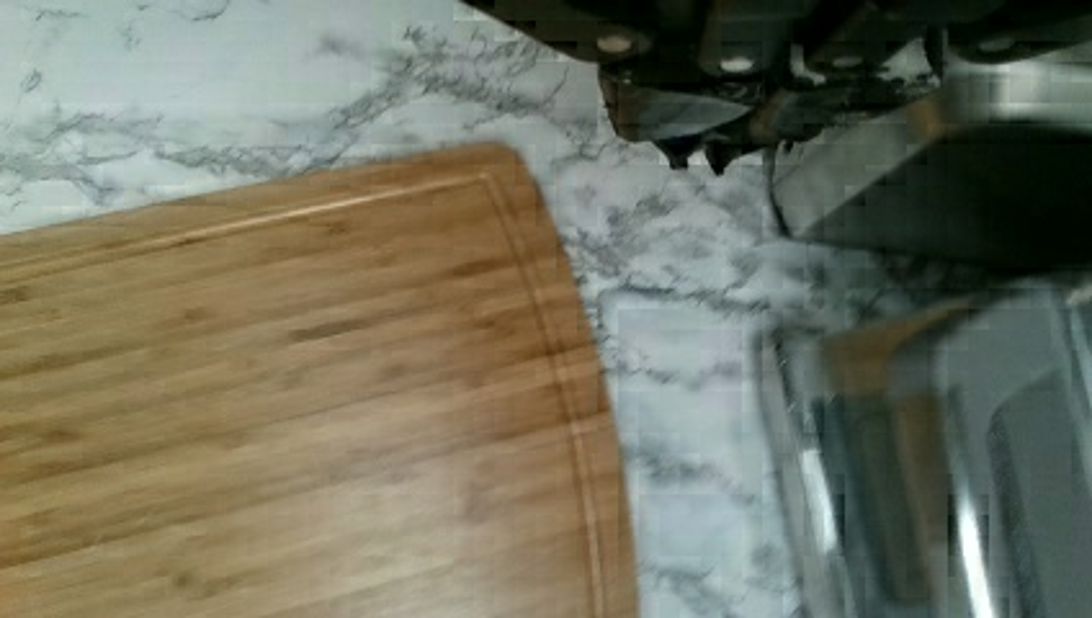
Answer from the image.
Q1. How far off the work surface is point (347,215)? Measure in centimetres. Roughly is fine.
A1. 2

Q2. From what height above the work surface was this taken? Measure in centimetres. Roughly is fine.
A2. 43

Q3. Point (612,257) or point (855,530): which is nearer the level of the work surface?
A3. point (612,257)

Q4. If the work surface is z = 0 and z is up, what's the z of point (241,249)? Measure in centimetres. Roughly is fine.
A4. 2

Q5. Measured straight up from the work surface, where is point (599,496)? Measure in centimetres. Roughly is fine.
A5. 2

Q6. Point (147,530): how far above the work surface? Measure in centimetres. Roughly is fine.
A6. 2

